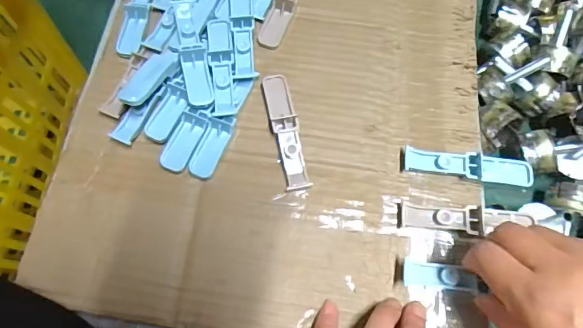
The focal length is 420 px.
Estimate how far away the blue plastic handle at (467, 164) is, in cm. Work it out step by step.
Edges: (401, 156), (534, 175)
Physical size ≈ 10.7 cm
Size in the image = √((534 − 401)² + (175 − 156)²) = 134 px
Distance = focal length × physical size / size in the image = 420 × 10.7 / 134 = 33.5 cm
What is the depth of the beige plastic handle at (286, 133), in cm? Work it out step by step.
Edges: (273, 75), (298, 190)
Physical size ≈ 9.5 cm
Size in the image = √((298 − 273)² + (190 − 75)²) = 118 px
Distance = focal length × physical size / size in the image = 420 × 9.5 / 118 = 33.8 cm
